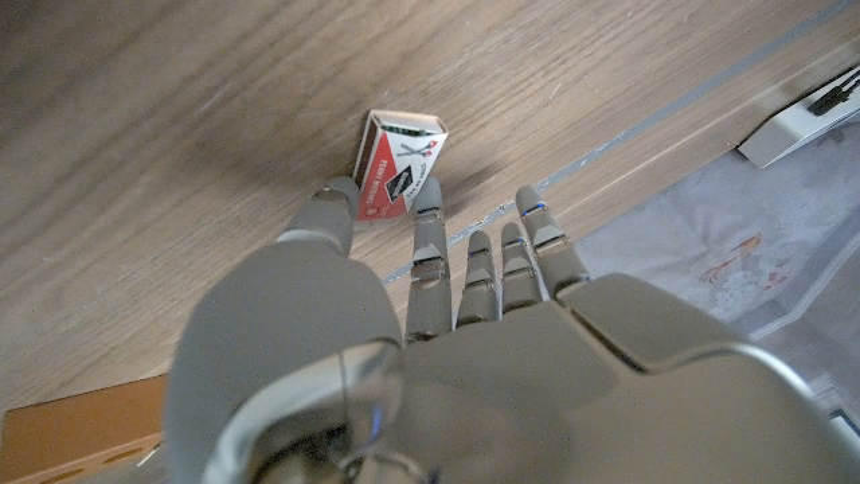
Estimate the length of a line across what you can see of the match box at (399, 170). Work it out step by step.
Actual size ≈ 3.5 cm
Edges: (357, 159), (426, 177)
Size in the image = √((426 − 357)² + (177 − 159)²) = 71 px
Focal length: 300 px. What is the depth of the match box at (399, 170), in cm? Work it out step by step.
Distance = focal length × actual size / size in the image = 300 × 3.5 / 71 = 14.8 cm
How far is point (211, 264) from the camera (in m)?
0.154
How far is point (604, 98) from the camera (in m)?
0.196
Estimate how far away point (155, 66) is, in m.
0.084
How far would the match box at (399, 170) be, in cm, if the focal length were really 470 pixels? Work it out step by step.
Distance = focal length × actual size / size in the image = 470 × 3.5 / 71 = 23.2 cm
